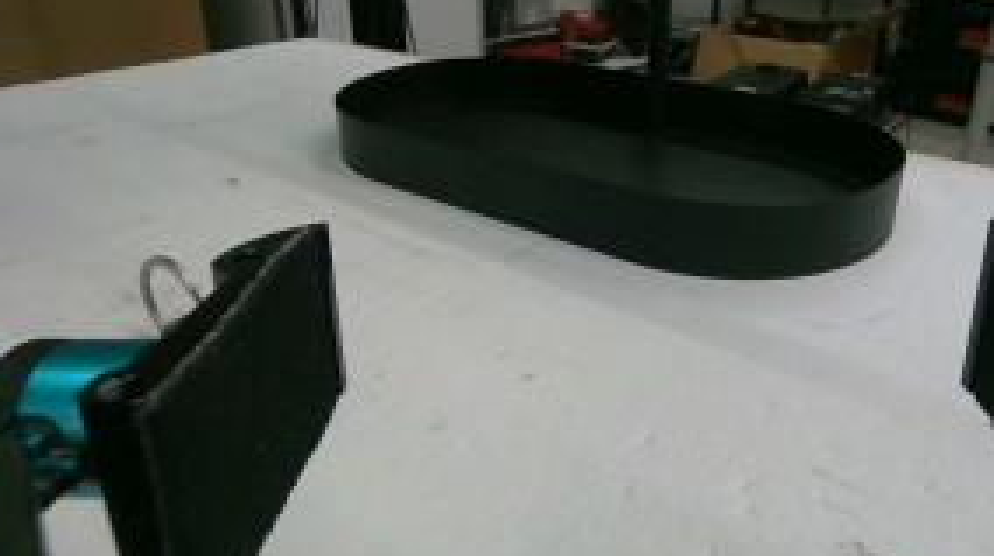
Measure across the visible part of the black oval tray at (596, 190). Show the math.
Physical size ≈ 25.2 cm
Edge pixels: (341, 116), (895, 215)
Apparent size = √((895 - 341)² + (215 - 116)²) = 563 px
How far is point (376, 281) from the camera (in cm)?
27.5
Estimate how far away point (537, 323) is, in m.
0.250
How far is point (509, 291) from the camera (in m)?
0.268
